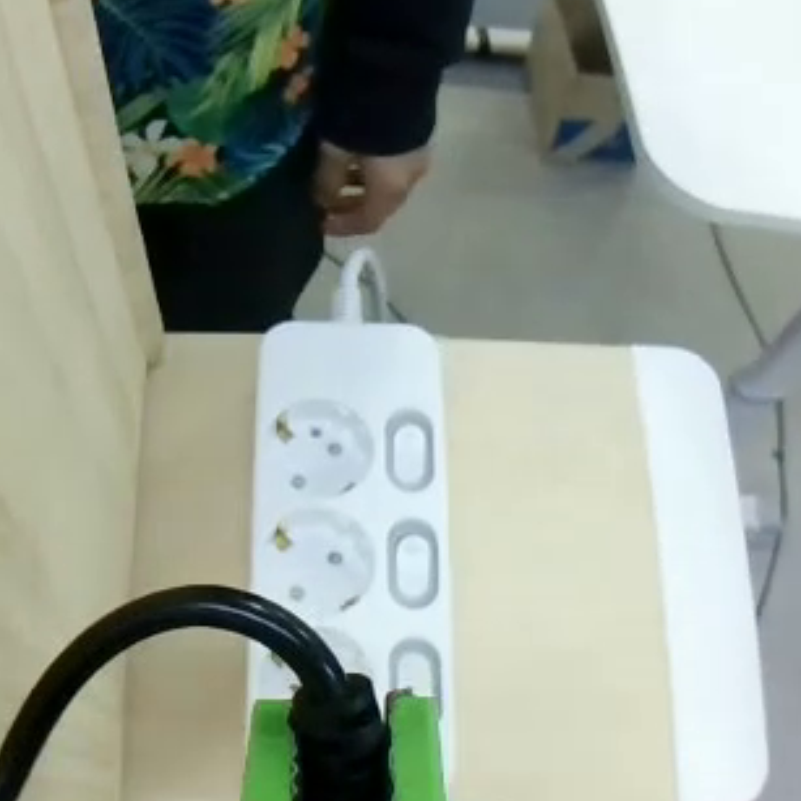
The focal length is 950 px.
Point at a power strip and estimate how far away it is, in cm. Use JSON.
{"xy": [350, 551], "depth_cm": 32.4}
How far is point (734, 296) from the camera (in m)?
1.585
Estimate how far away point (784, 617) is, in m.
1.381
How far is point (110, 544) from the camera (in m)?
0.320
